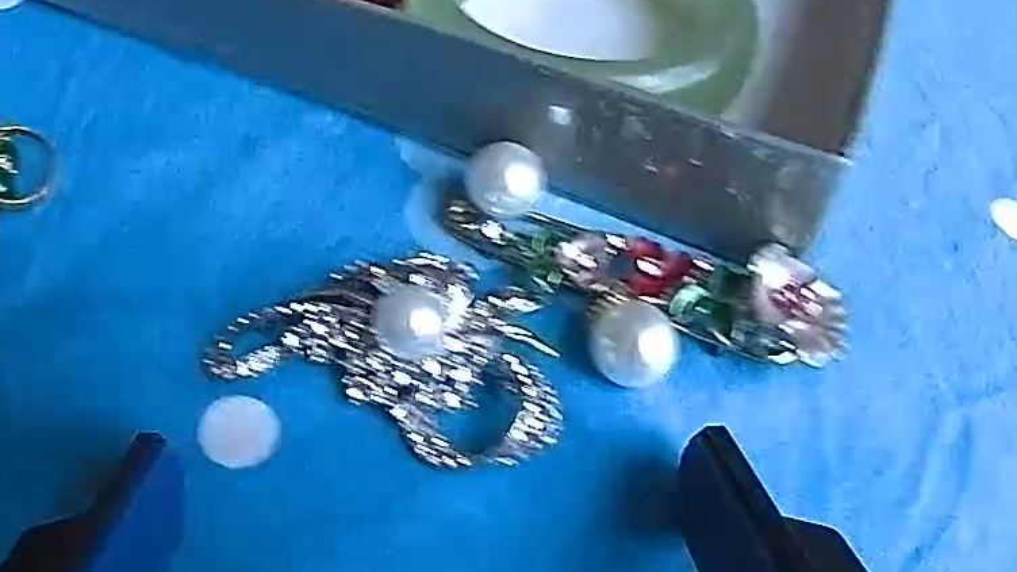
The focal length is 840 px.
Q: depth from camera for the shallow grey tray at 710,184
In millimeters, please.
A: 138 millimeters
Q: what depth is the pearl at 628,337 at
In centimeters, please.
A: 12.8 centimeters
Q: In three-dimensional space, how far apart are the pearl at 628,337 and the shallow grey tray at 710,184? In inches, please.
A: 1.3 inches
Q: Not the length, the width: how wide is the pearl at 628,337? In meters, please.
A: 0.014 meters
